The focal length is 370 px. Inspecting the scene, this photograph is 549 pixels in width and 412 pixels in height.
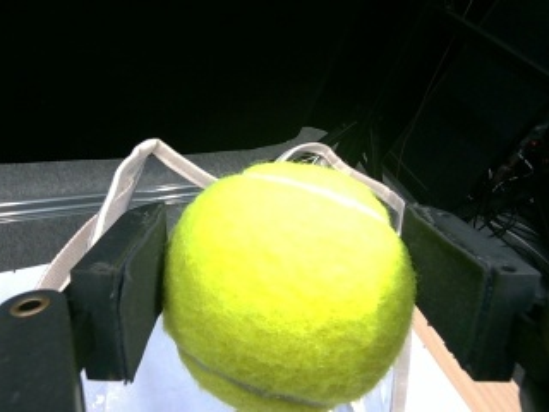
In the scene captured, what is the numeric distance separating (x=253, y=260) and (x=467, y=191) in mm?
1632

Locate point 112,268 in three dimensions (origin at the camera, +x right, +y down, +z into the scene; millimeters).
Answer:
(-28, 11, 62)

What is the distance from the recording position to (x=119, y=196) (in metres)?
0.199

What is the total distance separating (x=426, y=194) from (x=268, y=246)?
164.6cm

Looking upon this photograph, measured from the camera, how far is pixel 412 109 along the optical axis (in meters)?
1.369

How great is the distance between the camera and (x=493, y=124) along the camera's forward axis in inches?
52.03

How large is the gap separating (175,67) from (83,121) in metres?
0.352

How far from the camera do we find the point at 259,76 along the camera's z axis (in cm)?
129.7

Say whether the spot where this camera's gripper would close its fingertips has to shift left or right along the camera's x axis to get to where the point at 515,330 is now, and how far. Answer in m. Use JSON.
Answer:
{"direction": "right", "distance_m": 0.039}

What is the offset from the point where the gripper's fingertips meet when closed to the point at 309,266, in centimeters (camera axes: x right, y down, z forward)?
(0.4, 0.4, -4.6)

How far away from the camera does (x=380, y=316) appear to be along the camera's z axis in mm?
70

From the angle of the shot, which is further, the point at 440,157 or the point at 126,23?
the point at 440,157

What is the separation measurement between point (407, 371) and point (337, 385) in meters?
0.234

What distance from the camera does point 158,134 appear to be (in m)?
1.326

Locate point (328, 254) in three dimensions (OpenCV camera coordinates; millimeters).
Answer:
(10, 9, 68)

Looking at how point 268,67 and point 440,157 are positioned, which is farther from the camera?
point 440,157

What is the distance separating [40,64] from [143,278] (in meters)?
1.197

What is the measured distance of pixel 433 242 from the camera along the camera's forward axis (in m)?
0.080

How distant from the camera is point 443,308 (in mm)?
77

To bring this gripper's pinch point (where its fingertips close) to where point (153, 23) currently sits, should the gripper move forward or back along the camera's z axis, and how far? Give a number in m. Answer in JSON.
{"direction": "forward", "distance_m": 0.924}

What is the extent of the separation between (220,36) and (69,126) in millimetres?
566

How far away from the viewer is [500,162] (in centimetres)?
161.3

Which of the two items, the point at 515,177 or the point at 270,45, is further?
the point at 515,177

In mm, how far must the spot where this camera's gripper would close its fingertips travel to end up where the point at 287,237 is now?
45

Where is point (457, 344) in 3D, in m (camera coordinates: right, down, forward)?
(0.035, 0.026, 0.072)

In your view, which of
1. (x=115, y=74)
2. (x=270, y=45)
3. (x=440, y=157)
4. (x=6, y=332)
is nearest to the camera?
(x=6, y=332)

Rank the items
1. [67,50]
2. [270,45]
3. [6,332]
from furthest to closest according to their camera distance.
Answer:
[270,45]
[67,50]
[6,332]
